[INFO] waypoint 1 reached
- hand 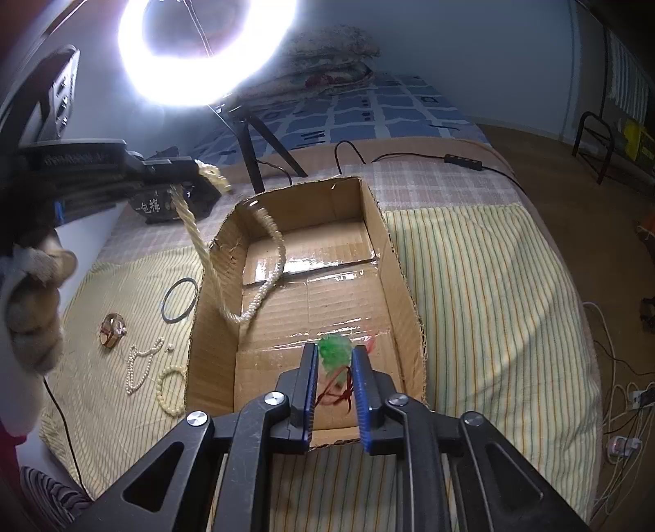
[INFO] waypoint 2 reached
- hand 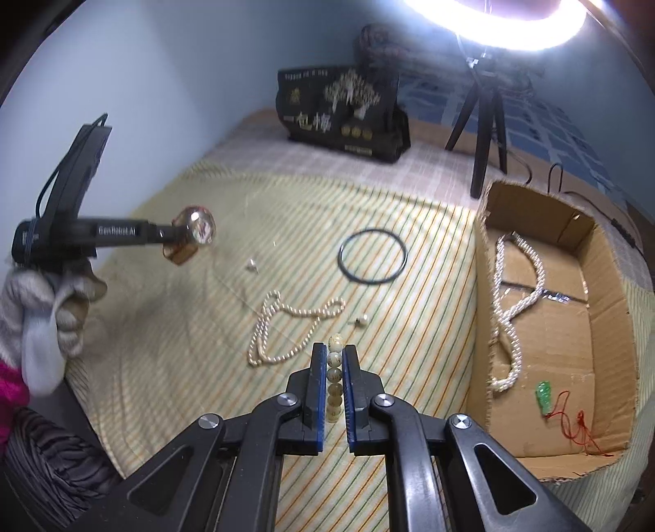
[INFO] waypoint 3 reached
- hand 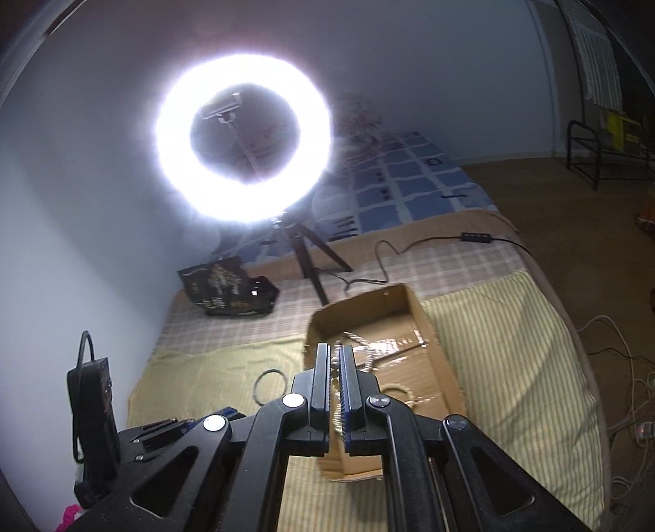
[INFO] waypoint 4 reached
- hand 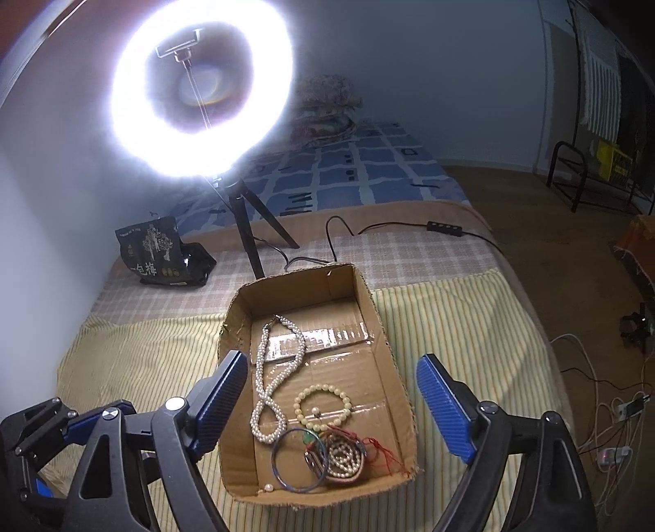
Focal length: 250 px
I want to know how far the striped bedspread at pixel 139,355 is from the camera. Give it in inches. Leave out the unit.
13.4
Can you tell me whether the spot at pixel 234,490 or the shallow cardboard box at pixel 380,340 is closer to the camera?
spot at pixel 234,490
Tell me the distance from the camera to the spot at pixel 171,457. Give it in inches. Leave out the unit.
1.8
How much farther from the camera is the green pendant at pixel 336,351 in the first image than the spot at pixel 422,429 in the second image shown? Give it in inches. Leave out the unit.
2.2
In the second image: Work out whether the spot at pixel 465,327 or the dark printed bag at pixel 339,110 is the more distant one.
dark printed bag at pixel 339,110
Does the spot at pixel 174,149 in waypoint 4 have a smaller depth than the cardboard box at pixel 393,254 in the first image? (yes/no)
No.
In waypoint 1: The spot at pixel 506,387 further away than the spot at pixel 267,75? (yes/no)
No.
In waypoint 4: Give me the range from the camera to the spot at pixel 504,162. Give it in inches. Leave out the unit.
53.0
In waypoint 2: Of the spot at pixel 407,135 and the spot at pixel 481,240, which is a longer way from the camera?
spot at pixel 407,135
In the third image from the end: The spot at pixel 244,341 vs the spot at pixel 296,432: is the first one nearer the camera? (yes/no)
No.
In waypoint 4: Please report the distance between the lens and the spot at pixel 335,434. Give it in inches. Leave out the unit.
8.6
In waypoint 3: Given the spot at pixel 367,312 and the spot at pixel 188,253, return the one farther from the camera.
spot at pixel 188,253
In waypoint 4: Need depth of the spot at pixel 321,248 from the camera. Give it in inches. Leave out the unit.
17.8
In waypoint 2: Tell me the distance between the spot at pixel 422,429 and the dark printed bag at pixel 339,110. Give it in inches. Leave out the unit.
15.7
